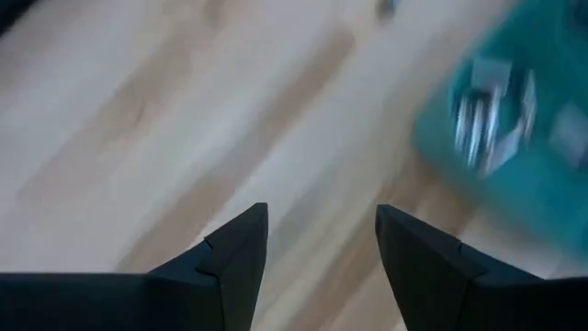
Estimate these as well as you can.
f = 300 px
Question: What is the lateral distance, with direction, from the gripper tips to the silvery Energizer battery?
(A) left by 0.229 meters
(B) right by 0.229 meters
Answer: B

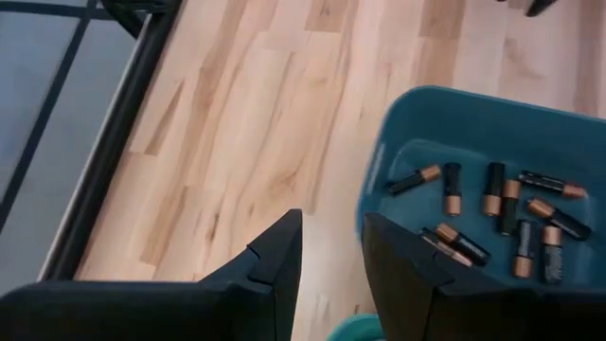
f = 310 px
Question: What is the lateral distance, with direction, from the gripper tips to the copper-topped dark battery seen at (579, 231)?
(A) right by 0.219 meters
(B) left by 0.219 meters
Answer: A

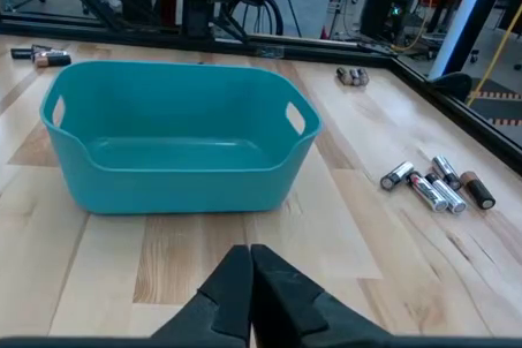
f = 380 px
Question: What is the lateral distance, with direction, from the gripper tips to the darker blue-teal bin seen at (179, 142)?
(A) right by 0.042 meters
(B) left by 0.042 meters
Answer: B

